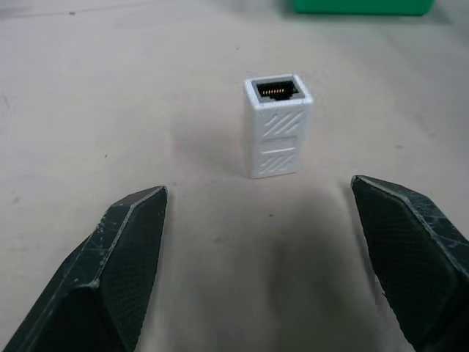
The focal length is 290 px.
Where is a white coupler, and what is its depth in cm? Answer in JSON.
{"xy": [277, 125], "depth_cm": 9.7}
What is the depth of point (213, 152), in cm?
12.2
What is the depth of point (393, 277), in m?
0.072
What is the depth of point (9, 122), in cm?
13.8
